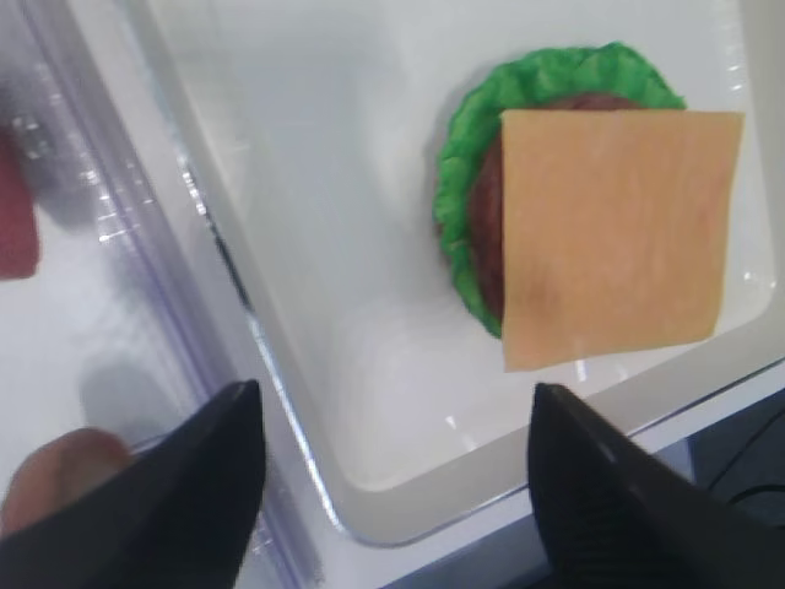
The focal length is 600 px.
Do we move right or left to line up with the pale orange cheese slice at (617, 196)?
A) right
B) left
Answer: A
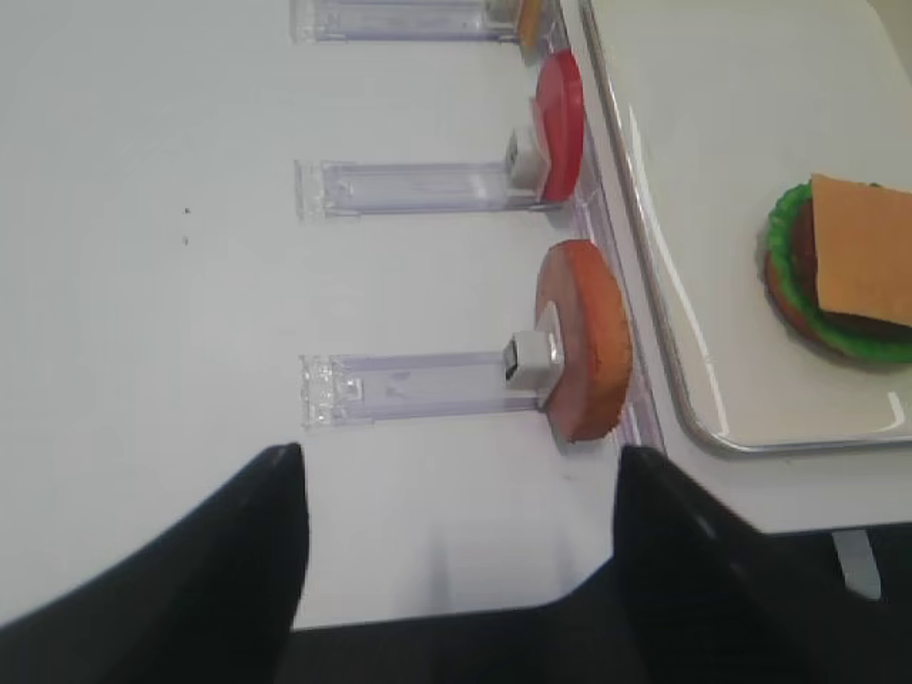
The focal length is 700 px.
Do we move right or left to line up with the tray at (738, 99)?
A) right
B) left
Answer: A
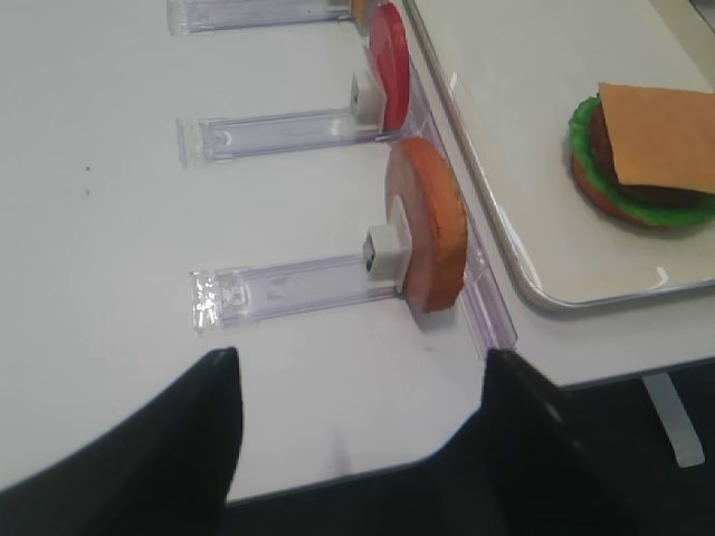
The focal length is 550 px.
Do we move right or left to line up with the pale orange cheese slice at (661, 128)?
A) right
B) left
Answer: A
